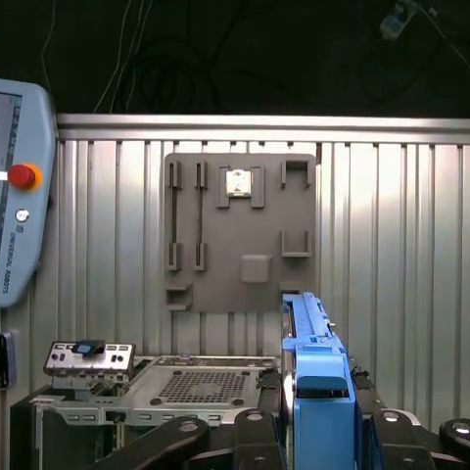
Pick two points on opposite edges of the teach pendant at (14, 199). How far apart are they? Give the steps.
Real size ≈ 29.1 cm
Opposite edges: (14, 81), (14, 304)
Size in pixels = 304 − 81 = 223 px
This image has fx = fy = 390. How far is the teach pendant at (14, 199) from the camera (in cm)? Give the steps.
Depth = focal length × real size / size in pixels = 390 × 29.1 / 223 = 50.9 cm
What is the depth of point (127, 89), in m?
1.371
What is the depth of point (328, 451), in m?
0.126
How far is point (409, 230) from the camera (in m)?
0.543
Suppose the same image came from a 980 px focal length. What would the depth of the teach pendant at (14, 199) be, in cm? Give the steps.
Depth = focal length × real size / size in pixels = 980 × 29.1 / 223 = 127.9 cm
